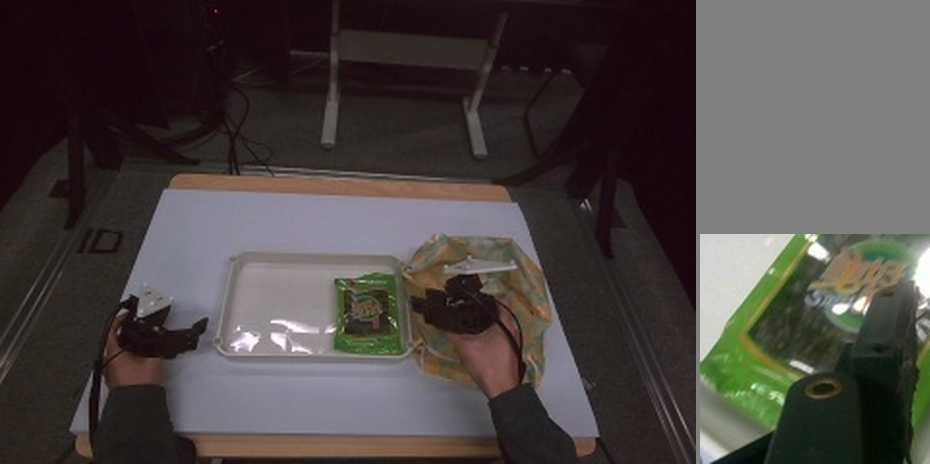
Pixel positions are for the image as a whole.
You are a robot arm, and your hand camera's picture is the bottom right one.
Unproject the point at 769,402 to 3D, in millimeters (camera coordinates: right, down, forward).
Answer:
(-20, 25, 224)

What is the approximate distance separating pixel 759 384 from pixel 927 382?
0.08 meters

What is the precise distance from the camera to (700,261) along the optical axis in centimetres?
28.9

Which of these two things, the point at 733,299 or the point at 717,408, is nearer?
the point at 717,408

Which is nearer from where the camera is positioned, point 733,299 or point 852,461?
point 852,461

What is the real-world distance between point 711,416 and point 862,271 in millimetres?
104

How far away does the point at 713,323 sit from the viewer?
0.27 m

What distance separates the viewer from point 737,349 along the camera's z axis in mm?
239

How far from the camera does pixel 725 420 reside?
23.9 centimetres

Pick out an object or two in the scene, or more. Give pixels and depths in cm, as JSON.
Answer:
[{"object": "packet", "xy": [838, 309], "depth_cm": 22.6}]

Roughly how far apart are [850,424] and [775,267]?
195 millimetres

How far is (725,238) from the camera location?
289mm

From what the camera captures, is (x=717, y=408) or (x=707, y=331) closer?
(x=717, y=408)

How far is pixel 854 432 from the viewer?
0.06 metres

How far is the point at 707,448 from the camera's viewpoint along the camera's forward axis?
229 mm

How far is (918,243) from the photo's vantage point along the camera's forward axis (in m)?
0.22

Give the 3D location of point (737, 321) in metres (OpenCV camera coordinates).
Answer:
(-0.038, -0.015, 0.246)
